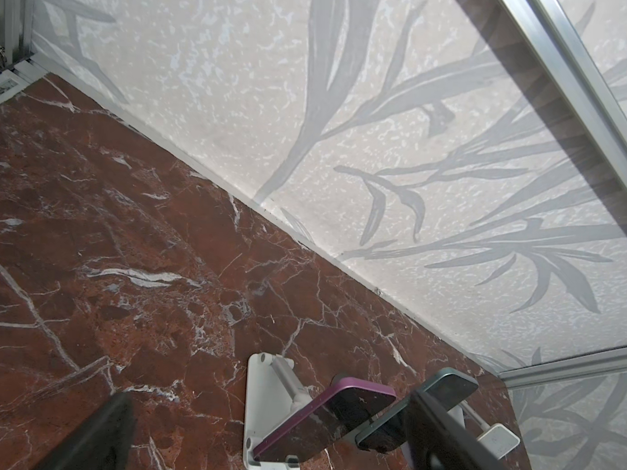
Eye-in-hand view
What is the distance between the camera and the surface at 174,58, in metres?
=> 0.38 m
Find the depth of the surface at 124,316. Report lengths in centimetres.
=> 29 cm
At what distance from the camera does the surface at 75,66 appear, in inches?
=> 15 in
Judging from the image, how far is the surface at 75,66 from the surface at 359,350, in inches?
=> 23 in
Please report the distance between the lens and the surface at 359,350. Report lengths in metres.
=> 0.52 m
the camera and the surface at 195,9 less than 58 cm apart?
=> yes
